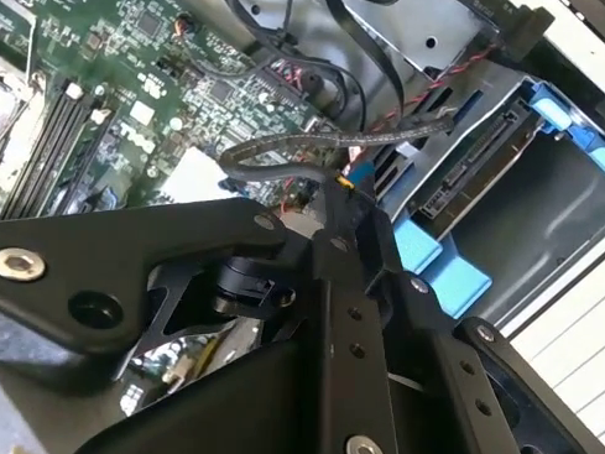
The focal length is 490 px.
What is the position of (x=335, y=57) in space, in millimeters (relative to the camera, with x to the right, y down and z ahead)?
(22, -110, 320)

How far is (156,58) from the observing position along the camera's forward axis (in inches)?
12.92

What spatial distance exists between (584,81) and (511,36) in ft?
0.201

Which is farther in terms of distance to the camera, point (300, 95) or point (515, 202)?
point (300, 95)

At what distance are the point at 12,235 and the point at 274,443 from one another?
0.164 feet

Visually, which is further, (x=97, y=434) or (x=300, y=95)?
(x=300, y=95)

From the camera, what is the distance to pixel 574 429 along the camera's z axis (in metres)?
0.090

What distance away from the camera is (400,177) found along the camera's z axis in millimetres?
246

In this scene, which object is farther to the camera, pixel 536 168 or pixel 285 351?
pixel 536 168

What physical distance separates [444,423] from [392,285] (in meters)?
0.047

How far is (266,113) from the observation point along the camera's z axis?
332 mm

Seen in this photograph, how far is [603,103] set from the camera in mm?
176

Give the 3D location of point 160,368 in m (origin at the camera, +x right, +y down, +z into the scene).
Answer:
(-0.122, 0.121, 0.426)

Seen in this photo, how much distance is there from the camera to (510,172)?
0.297m

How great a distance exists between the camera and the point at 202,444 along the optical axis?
0.065 metres

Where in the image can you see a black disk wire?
(293, 147)

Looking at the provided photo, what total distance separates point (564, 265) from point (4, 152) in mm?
373

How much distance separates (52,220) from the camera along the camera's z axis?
0.083 meters
